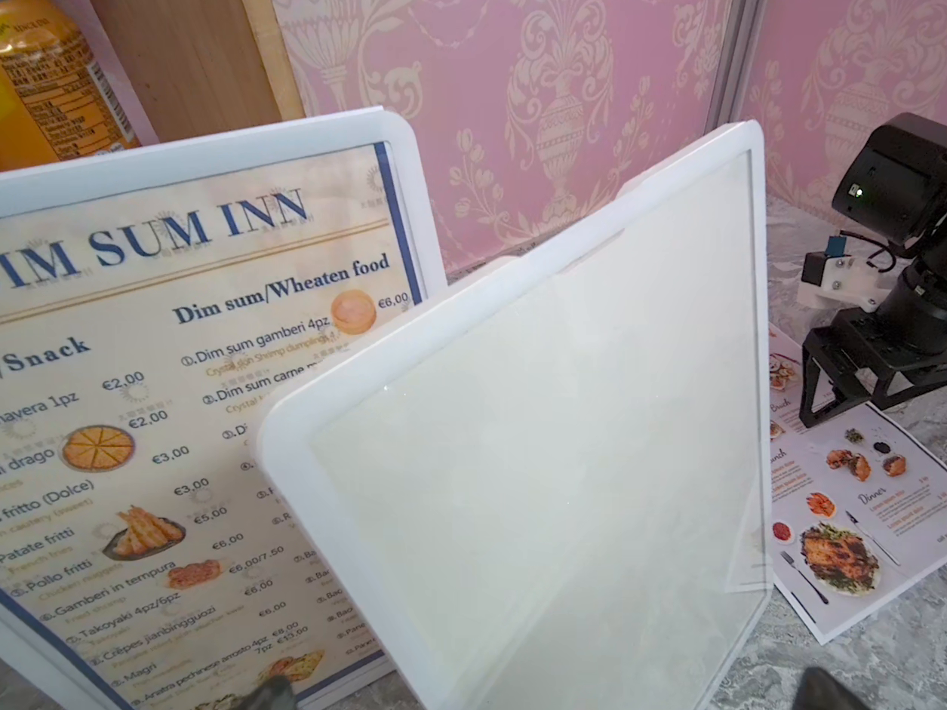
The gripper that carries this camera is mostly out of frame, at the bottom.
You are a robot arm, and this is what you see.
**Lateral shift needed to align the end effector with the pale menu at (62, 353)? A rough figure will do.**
Estimate: 18 cm to the left.

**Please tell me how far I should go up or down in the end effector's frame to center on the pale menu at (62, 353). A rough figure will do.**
2 cm up.

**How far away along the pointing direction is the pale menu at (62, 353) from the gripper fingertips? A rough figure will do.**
Estimated 11 cm.

